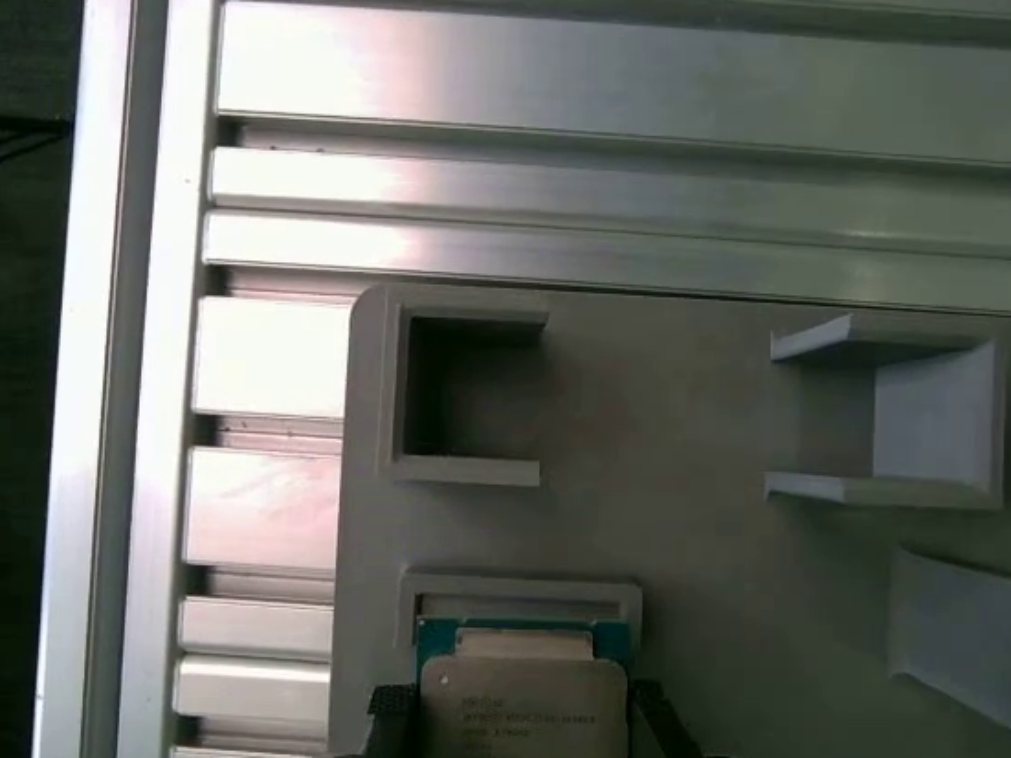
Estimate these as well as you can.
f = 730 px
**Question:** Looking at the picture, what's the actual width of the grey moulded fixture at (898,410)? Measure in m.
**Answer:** About 0.047 meters

